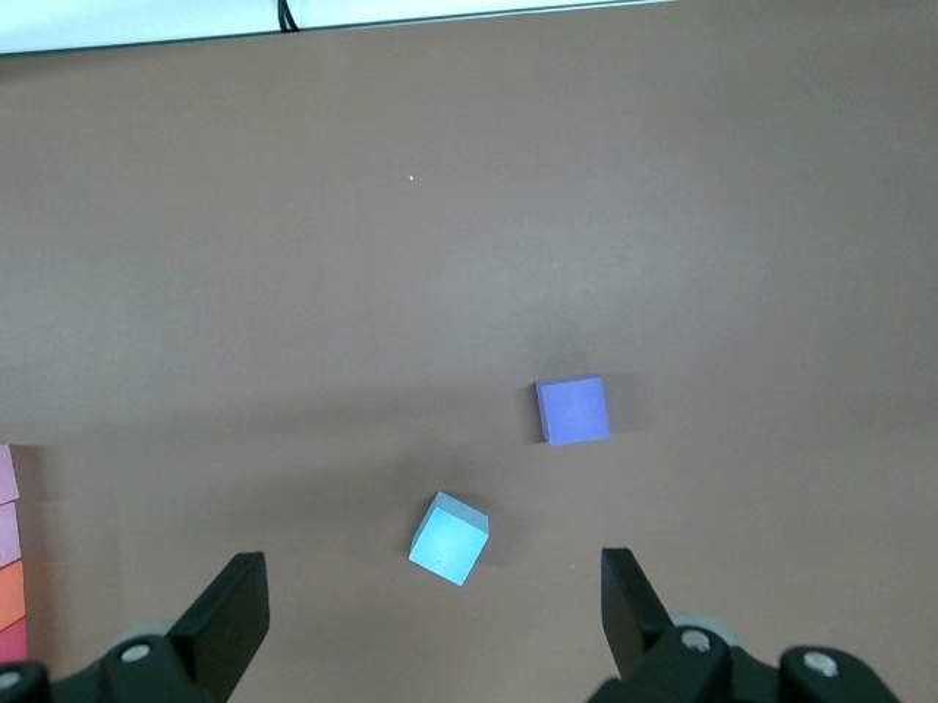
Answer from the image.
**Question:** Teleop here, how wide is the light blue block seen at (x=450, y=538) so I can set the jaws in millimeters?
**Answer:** 65

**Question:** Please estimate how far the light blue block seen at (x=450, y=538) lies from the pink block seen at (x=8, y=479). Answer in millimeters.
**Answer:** 485

